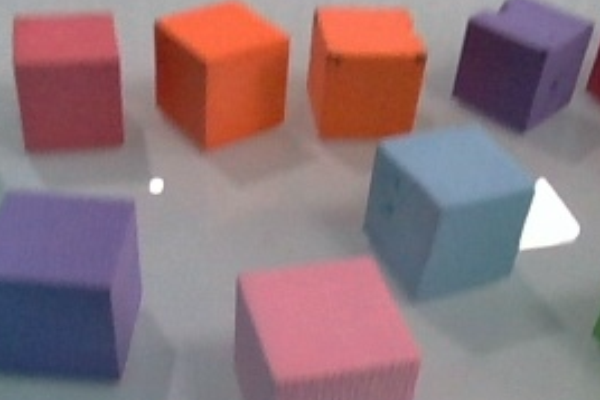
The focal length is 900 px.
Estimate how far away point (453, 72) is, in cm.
63.1
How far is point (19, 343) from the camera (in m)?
0.382
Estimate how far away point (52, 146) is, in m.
0.524
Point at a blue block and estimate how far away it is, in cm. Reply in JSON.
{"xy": [448, 208], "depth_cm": 41.2}
